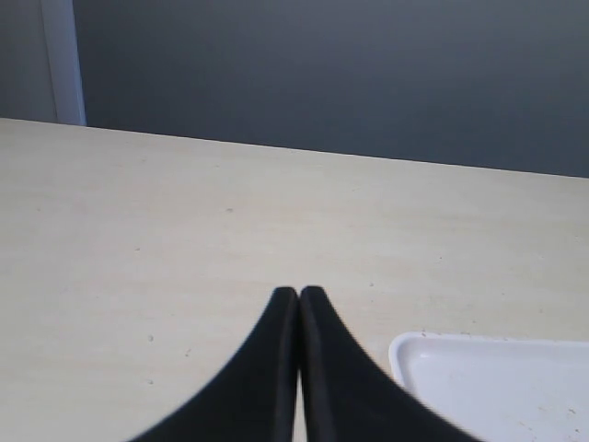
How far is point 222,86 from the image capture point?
34.81 inches

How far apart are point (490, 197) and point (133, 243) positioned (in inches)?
18.16

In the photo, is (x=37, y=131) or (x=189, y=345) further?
(x=37, y=131)

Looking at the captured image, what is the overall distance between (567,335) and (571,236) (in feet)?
0.641

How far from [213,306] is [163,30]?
2.073ft

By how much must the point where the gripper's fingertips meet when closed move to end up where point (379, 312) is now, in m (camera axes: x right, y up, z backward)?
(0.075, -0.067, -0.281)

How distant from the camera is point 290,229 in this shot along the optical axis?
1.637 ft

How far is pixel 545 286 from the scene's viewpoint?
0.462m

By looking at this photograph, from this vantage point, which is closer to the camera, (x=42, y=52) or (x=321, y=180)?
(x=321, y=180)

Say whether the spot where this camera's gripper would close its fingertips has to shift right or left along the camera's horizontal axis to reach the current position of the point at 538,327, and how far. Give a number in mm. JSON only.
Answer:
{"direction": "right", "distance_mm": 219}

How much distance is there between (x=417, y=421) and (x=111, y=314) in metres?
0.346

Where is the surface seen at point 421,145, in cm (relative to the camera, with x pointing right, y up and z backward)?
(26.1, 11.1, -92.6)

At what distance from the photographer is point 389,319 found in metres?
0.394

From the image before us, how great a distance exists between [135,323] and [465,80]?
74.7 cm

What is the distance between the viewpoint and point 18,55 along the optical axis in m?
0.825

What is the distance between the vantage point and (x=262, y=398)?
0.069 meters

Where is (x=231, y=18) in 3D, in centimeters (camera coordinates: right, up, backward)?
(-11.1, 32.8, -82.4)

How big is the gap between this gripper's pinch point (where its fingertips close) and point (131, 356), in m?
0.254

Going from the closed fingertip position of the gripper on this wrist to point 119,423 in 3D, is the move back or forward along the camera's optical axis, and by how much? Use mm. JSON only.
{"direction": "forward", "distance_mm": 166}

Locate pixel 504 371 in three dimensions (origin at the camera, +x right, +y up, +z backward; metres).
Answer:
(0.166, -0.134, -0.359)

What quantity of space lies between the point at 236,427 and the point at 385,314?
35.7 centimetres

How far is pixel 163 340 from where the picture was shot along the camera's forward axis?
1.137 ft

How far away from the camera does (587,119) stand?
0.896 metres

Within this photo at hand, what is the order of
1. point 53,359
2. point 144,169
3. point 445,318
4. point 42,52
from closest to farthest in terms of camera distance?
1. point 53,359
2. point 445,318
3. point 144,169
4. point 42,52

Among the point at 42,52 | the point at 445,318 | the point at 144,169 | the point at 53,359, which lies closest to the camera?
the point at 53,359

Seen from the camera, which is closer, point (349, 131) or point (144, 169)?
point (144, 169)

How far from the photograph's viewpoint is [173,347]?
342 millimetres
